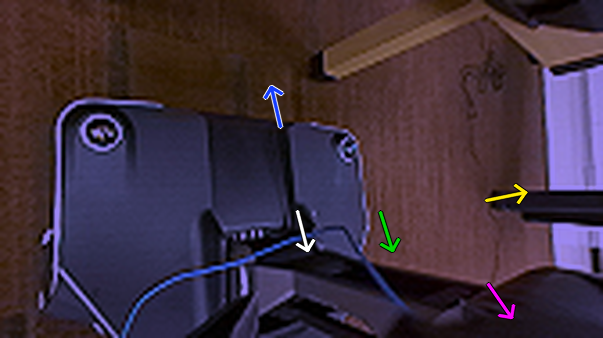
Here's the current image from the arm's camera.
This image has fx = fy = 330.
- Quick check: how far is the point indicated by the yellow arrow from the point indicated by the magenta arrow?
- ~210.6 centimetres.
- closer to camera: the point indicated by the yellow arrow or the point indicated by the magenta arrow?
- The point indicated by the magenta arrow.
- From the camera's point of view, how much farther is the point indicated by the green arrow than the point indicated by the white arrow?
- ~80.7 centimetres.
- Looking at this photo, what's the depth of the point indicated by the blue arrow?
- ~102.4 centimetres.
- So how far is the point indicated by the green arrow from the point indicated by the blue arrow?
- ~83.6 centimetres.
